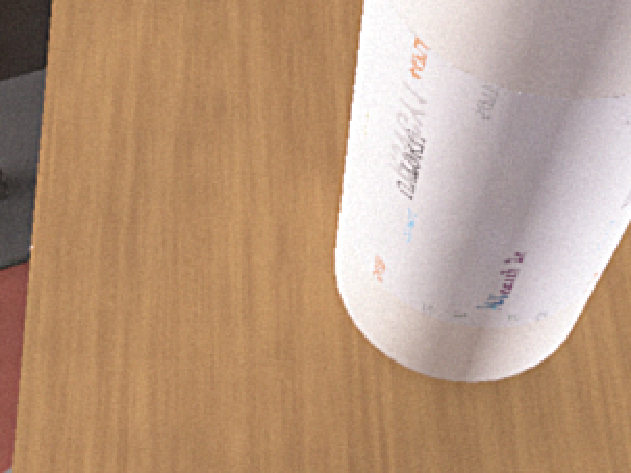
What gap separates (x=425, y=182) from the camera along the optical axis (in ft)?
0.96

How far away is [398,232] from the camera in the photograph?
1.052 feet

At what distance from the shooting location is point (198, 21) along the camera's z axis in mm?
440

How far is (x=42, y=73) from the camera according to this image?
39.98 inches

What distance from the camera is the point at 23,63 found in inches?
34.10

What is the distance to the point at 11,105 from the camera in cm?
100.0

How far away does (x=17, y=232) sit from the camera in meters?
0.95

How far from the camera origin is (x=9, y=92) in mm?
1006
